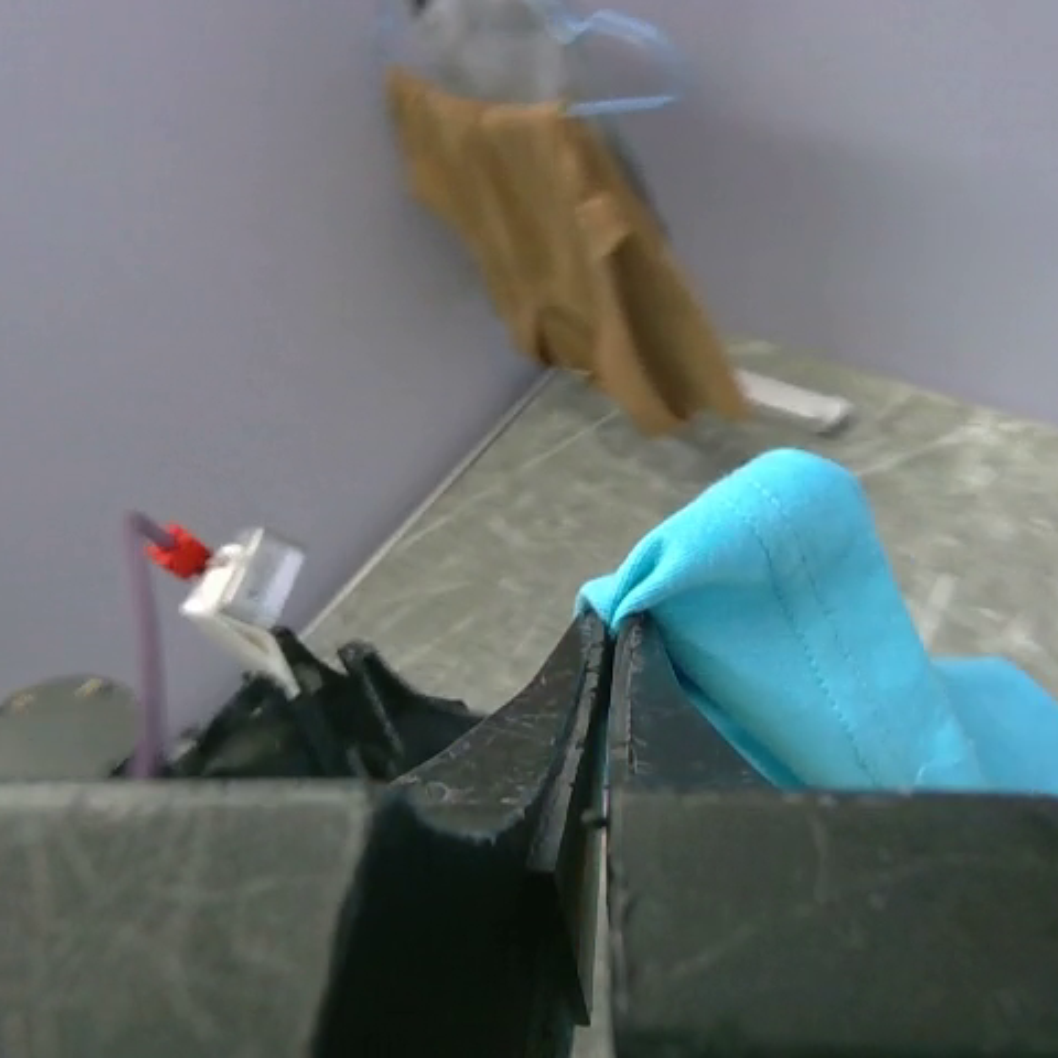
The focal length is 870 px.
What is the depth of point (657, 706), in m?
0.099
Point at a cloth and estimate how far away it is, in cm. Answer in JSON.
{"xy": [563, 298], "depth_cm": 66.7}
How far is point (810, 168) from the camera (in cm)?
67.4
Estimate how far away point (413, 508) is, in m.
0.892
